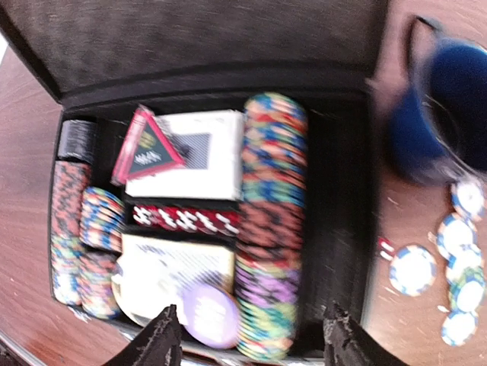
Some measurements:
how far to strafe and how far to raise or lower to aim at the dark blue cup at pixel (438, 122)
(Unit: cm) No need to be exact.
Adjust 16 cm to the right and 6 cm up.
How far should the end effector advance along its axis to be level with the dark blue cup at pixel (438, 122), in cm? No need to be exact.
Around 12 cm forward.
